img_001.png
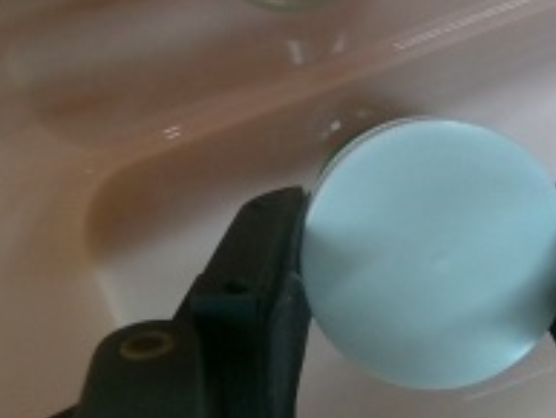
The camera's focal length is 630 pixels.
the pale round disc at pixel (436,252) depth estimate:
8.8 cm
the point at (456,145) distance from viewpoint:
8.7 cm
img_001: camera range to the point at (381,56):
14.9 cm
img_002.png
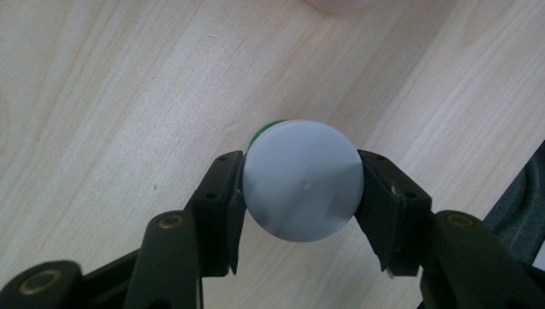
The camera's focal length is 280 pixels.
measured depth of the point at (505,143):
15.8 cm
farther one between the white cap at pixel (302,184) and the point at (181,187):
the point at (181,187)
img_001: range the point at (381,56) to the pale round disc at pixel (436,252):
7.5 cm
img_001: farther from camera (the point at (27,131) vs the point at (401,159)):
the point at (27,131)
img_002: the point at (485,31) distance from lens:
14.7 cm
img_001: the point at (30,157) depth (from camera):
15.9 cm
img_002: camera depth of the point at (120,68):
13.1 cm
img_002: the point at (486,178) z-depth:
16.0 cm
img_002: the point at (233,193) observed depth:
8.3 cm
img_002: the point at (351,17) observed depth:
13.9 cm
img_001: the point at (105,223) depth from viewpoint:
15.9 cm
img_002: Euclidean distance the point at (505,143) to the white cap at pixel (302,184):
14.2 cm
